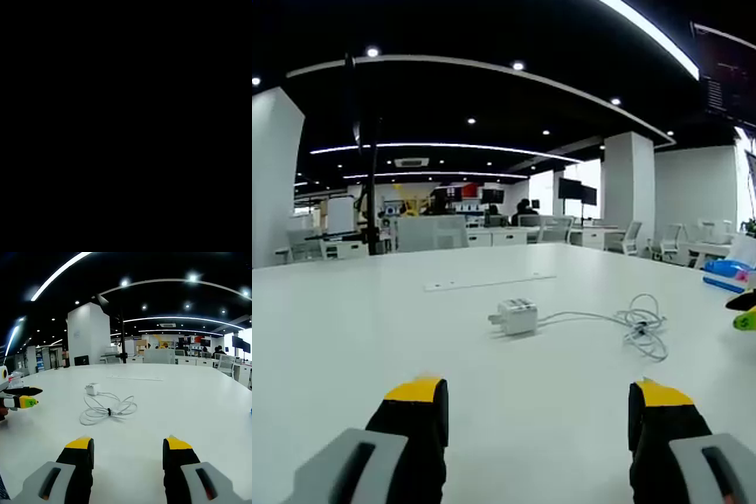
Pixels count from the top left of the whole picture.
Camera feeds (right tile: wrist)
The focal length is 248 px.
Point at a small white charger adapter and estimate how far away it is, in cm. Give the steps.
Position in the image: (516, 318)
Edge pixels: (490, 317), (537, 317)
Apparent size = 537 − 490 = 47 px
Real size ≈ 5.7 cm
Depth = focal length × real size ÷ apparent size = 248 × 5.7 ÷ 47 = 30.1 cm
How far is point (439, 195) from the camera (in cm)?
464.7
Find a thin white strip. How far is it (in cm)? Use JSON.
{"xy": [493, 283], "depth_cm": 52.1}
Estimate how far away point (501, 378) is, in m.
0.205
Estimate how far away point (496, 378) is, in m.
0.203
